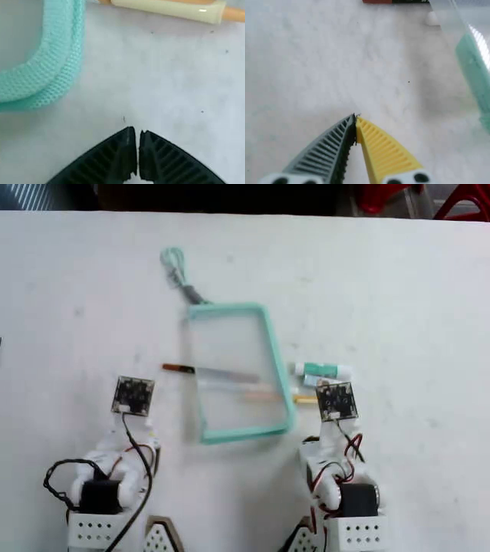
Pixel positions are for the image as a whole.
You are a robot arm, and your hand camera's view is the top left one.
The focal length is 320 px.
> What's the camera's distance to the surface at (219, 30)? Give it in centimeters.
Approximately 18.0 centimeters.
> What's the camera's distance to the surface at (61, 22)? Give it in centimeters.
Approximately 14.4 centimeters.
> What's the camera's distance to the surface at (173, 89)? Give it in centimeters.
Approximately 17.8 centimeters.
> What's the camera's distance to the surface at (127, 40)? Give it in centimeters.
Approximately 18.2 centimeters.
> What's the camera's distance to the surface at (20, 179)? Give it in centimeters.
Approximately 17.6 centimeters.
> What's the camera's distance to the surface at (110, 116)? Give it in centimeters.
Approximately 17.8 centimeters.
